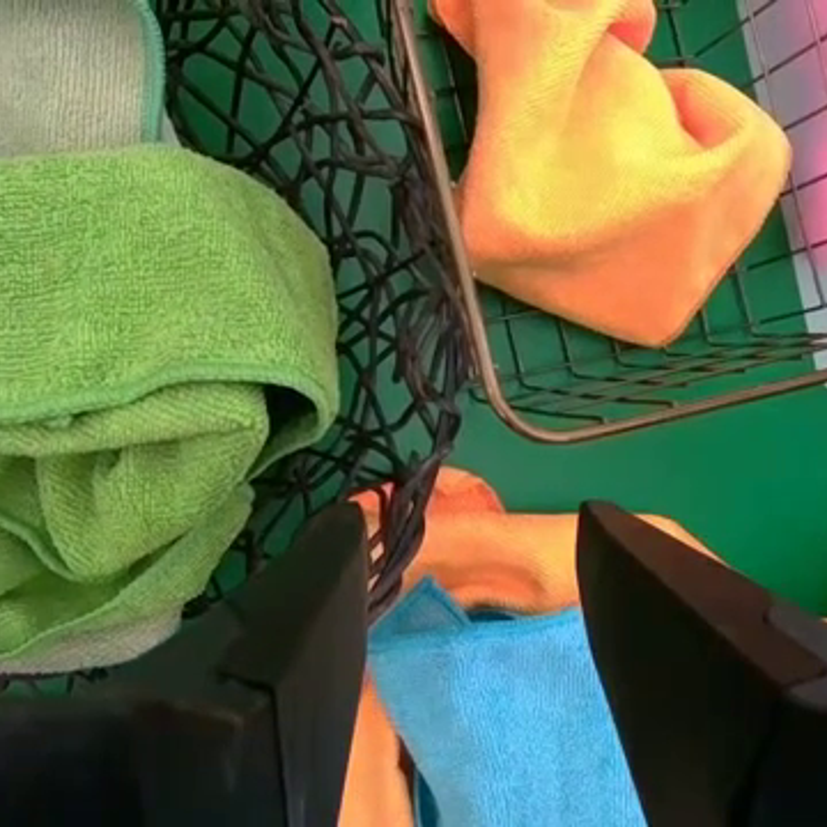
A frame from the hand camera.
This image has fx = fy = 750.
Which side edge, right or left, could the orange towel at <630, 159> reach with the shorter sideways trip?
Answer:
right
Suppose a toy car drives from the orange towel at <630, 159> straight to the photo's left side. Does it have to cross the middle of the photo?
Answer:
yes
